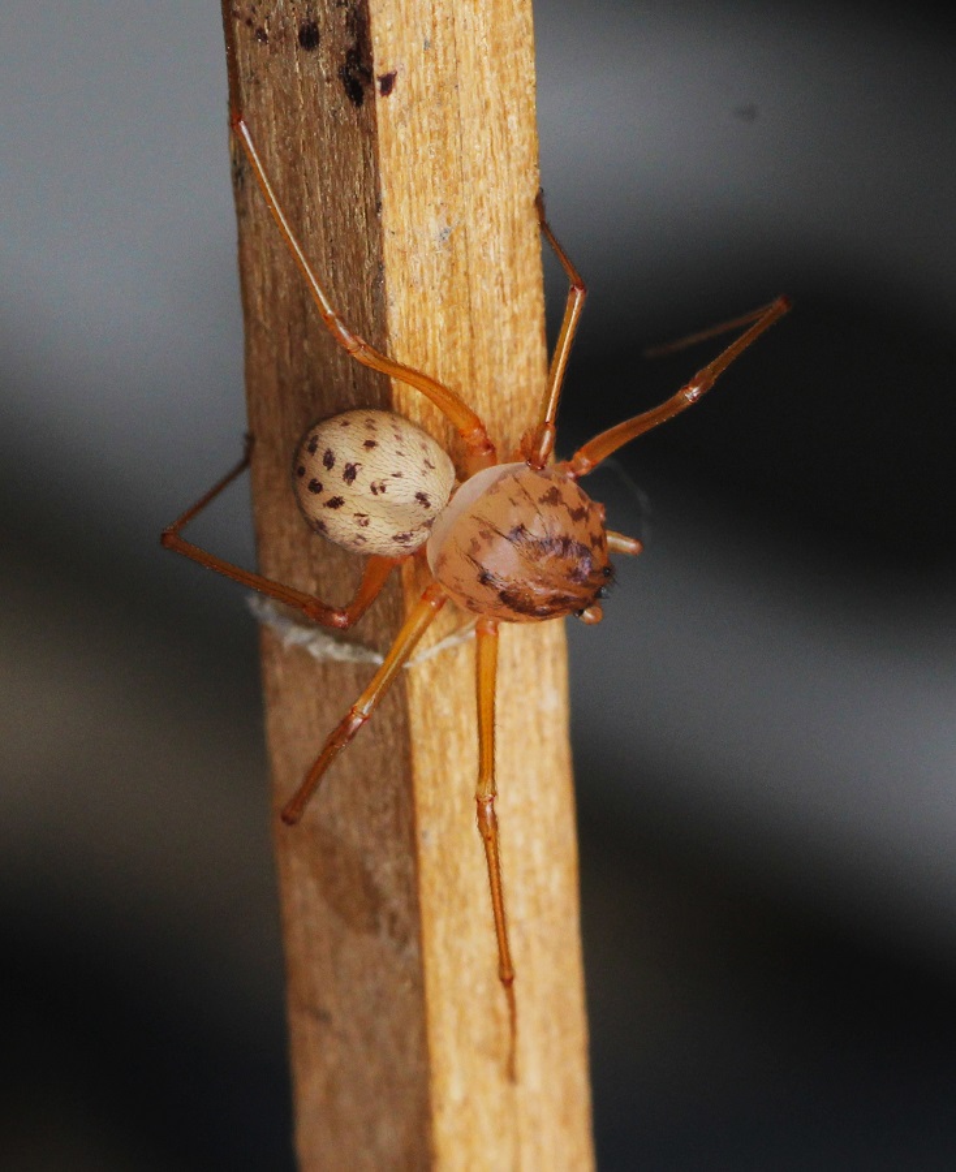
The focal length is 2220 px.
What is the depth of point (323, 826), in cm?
4.6
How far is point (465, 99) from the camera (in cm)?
4.0
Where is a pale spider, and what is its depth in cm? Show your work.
Location: (443, 521)
Opposite edges: (232, 52), (513, 1052)
Span in pixels = sqrt((513 - 232)^2 + (1052 - 52)^2) = 1039 px
Physical span: about 2.1 cm
Distance = focal length * physical span / span in pixels = 2220 * 2.1 / 1039 = 4.5 cm
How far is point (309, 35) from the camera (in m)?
0.039
